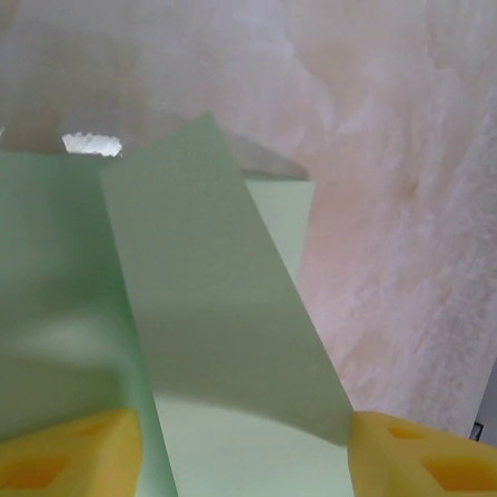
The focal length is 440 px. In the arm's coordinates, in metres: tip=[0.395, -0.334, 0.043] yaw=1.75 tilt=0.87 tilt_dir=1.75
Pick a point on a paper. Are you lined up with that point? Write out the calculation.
Paper: at (235, 355)
Going straight down, the gripper lands at: (245, 430)
Error right in the image ≈ -0.003 m
Error up in the image ≈ 0.022 m
Image right, in the arm's axes = (cos(yaw), sin(yaw)) = (cos(1.75), sin(1.75)) = (-0.178, 0.984)
Image up, in the arm's axes = (-sin(yaw), cos(yaw)) = (-0.984, -0.178)
Move = error right · image right + error up · image up = -0.003 · (-0.178, 0.984) + 0.022 · (-0.984, -0.178) = (-0.021, -0.007) m
New position = tip + move = (0.395, -0.334) + (-0.021, -0.007) = (0.374, -0.341) m
Length of the move = √((-0.021)² + (-0.007)²) = 0.022 m
Lined up (within 0.02 m)? 0.022 ≥ 0.02, so no
